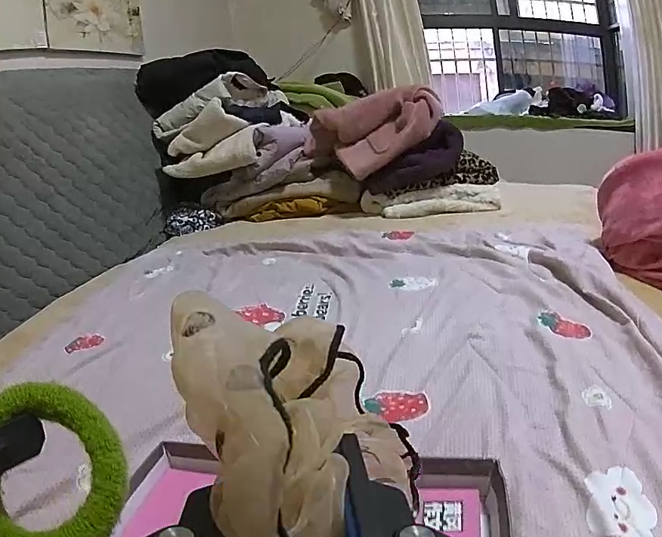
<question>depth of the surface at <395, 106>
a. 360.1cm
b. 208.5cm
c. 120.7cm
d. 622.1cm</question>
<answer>c</answer>
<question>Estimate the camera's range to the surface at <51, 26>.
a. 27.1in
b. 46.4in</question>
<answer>b</answer>
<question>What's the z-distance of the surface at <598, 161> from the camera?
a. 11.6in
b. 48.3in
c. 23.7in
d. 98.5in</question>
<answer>d</answer>
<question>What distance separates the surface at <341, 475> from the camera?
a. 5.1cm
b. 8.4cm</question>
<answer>b</answer>
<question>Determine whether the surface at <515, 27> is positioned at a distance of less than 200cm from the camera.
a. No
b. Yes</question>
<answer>a</answer>
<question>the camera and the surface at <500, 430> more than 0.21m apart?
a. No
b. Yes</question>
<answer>b</answer>
